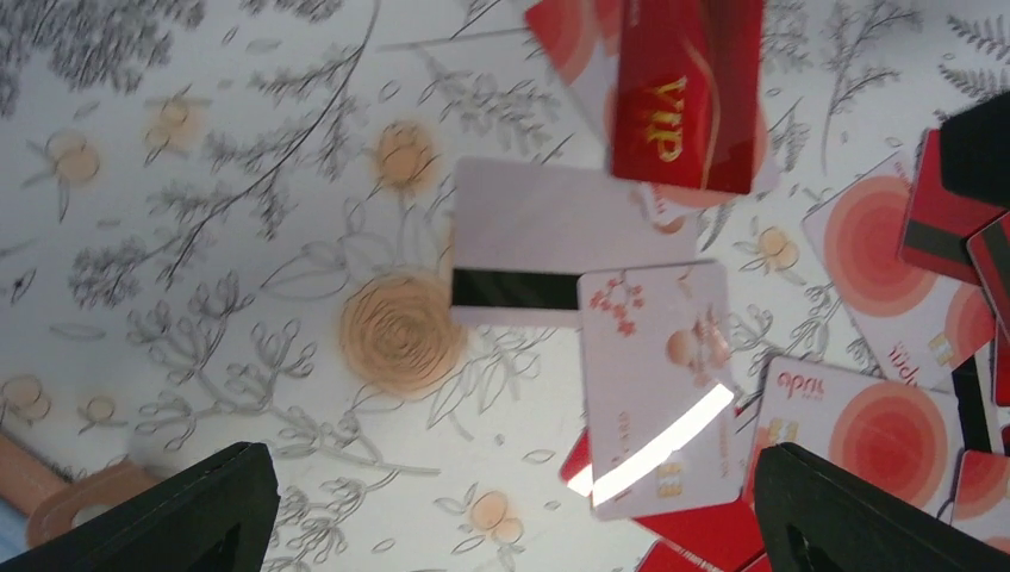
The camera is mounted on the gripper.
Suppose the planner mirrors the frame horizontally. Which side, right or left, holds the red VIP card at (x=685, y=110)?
Left

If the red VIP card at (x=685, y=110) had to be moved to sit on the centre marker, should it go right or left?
Left

